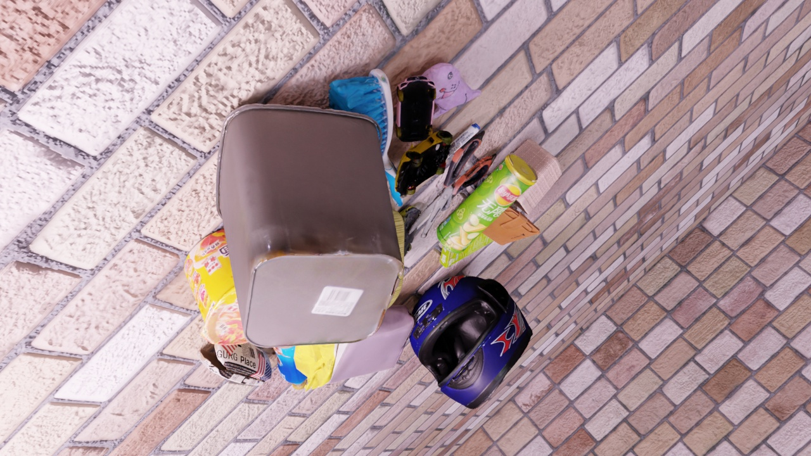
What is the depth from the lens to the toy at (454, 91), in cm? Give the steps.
Edge pixels: (431, 118), (480, 92)
Actual size parallel to the image plane ≈ 8.0 cm
Apparent size = √((480 - 431)² + (118 - 92)²) = 55 px
Focal length ≈ 580 px
Distance = focal length × actual size / apparent size = 580 × 8.0 / 55 = 84.4 cm
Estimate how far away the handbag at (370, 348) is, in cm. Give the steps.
Edge pixels: (328, 381), (414, 322)
Actual size parallel to the image plane ≈ 21.2 cm
Apparent size = √((414 - 328)² + (381 - 322)²) = 104 px
Distance = focal length × actual size / apparent size = 580 × 21.2 / 104 = 118.2 cm
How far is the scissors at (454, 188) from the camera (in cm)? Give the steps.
Edge pixels: (487, 156), (412, 235)
Actual size parallel to the image plane ≈ 19.4 cm
Apparent size = √((487 - 412)² + (235 - 156)²) = 109 px
Distance = focal length × actual size / apparent size = 580 × 19.4 / 109 = 103.2 cm
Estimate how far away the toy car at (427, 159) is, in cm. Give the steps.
Edge pixels: (395, 182), (452, 139)
Actual size parallel to the image plane ≈ 11.1 cm
Apparent size = √((452 - 395)² + (182 - 139)²) = 71 px
Distance = focal length × actual size / apparent size = 580 × 11.1 / 71 = 90.7 cm
